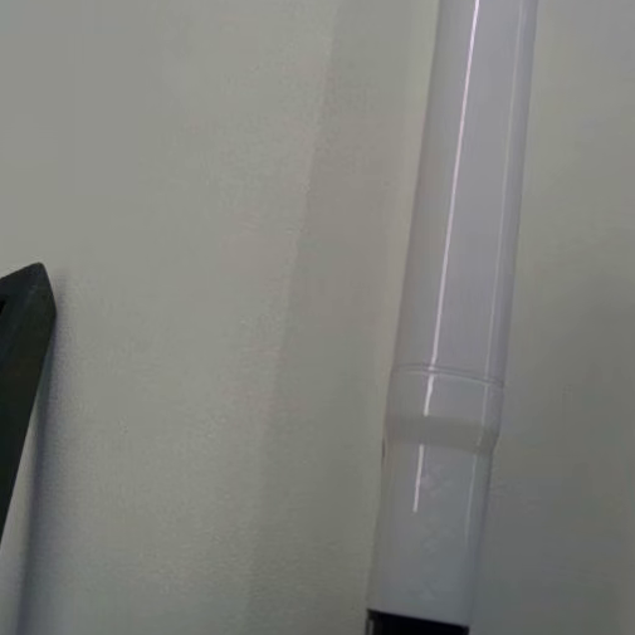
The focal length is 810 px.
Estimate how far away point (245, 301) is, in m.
0.132
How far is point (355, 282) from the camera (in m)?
0.133
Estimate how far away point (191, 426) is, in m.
0.126
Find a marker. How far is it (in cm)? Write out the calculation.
Location: (463, 252)
Edge pixels: (406, 259), (514, 272)
Span in pixels = √((514 − 406)² + (272 − 259)²) = 109 px
Actual span ≈ 1.7 cm
Depth = focal length × actual span ÷ span in pixels = 810 × 1.7 ÷ 109 = 12.6 cm
